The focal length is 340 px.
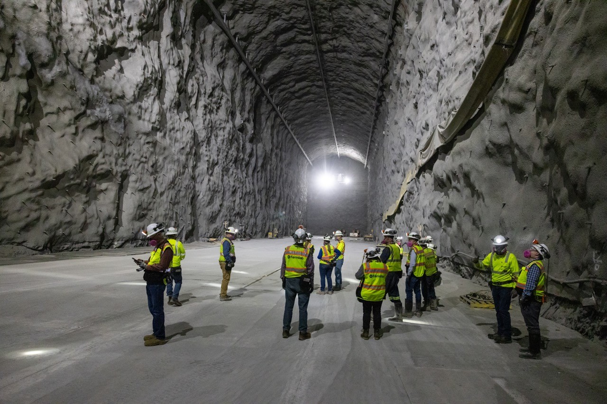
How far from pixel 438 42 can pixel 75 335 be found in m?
14.4

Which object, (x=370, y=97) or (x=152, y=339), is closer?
(x=152, y=339)

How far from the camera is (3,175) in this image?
9.77 metres

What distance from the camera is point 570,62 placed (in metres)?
5.49

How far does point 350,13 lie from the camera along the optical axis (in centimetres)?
1847

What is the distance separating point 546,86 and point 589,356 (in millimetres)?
4552

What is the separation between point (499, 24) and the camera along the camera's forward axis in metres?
7.97

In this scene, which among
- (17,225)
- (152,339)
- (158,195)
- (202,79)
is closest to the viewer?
(152,339)

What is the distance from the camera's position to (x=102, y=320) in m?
5.33

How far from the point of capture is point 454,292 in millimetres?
8828

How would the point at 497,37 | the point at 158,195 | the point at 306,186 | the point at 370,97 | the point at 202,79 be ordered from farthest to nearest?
1. the point at 306,186
2. the point at 370,97
3. the point at 202,79
4. the point at 158,195
5. the point at 497,37

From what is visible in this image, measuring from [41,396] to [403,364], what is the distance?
379 centimetres

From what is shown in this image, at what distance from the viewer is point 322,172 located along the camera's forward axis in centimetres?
5222

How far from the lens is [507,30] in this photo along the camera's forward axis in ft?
24.4

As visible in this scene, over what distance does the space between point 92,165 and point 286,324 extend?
430 inches

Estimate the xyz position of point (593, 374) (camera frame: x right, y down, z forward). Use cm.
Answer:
(344, 206, 401)

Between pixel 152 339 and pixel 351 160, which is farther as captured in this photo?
pixel 351 160

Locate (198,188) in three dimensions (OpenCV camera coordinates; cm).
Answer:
(-595, -75, 1908)

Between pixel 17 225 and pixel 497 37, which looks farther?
pixel 17 225

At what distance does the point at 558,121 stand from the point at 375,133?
27.0 metres

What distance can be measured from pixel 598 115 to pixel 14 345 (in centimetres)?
850

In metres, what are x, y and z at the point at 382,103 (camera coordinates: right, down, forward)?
(6.10, -7.59, 26.03)

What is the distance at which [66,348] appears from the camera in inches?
165
